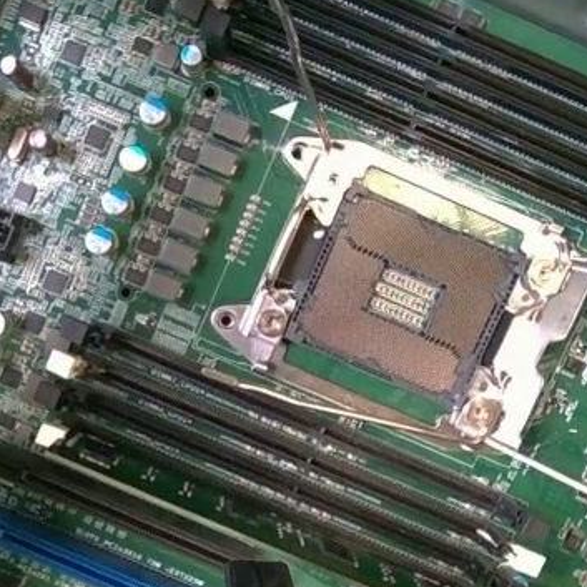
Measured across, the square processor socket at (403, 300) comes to 5.9 cm.
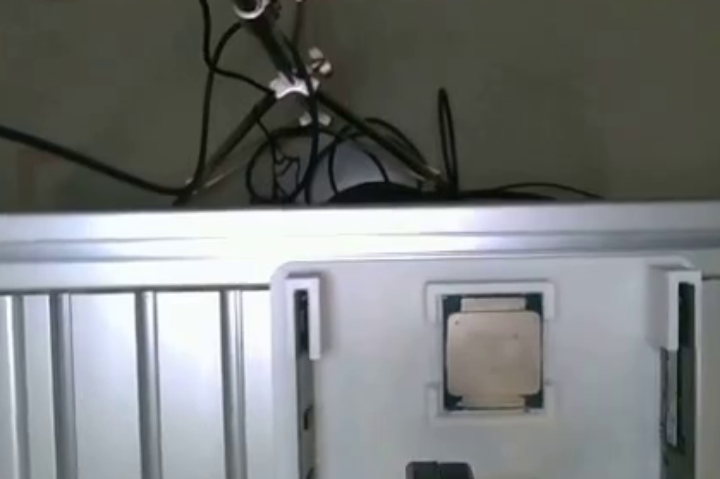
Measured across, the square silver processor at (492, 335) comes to 4.2 cm.
